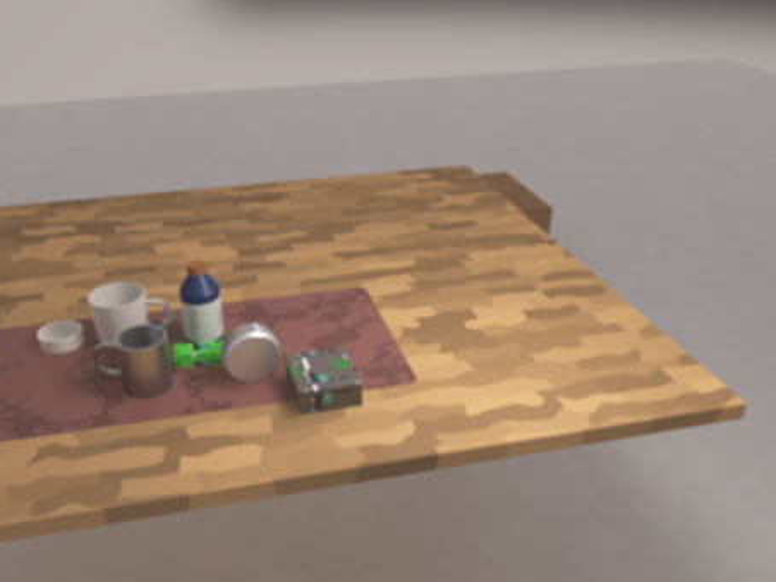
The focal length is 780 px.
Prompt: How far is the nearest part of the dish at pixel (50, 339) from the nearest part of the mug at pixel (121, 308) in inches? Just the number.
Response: 1

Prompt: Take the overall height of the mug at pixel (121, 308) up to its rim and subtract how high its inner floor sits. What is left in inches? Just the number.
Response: 3

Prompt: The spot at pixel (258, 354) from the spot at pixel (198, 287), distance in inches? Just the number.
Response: 6

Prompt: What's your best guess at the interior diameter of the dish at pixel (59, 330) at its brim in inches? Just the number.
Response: 2

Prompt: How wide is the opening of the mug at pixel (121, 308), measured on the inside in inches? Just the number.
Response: 3

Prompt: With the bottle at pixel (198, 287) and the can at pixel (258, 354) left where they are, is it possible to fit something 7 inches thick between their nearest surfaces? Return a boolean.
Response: False

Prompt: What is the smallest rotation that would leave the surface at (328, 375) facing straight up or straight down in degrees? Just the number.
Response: 0

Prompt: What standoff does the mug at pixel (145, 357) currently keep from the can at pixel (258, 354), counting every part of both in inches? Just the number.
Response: 3

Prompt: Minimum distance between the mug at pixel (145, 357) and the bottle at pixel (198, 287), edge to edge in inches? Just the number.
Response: 3

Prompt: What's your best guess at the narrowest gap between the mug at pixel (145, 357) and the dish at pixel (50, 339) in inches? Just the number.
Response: 5

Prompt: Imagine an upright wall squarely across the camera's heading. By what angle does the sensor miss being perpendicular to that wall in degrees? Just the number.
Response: 63

